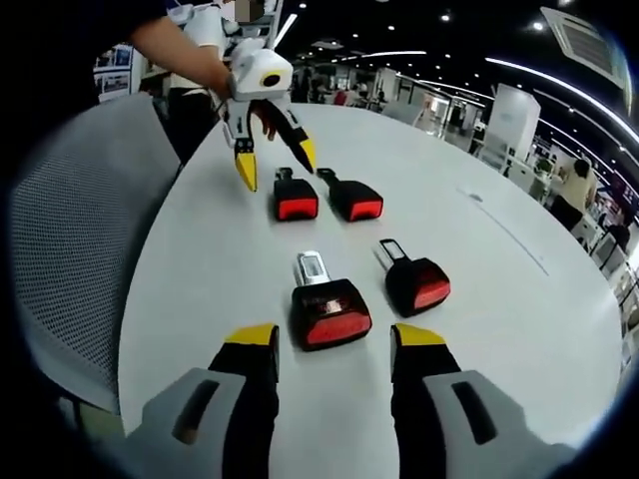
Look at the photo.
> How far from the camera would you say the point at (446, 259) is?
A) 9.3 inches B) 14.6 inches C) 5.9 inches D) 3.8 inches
A
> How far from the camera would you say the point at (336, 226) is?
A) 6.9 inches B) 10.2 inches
B
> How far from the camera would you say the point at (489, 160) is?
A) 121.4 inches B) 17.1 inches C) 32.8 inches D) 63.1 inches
A
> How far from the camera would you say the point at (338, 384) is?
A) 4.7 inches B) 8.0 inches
A
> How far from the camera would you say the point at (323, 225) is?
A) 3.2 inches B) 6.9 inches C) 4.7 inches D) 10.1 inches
D
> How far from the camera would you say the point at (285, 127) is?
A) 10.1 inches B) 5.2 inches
A
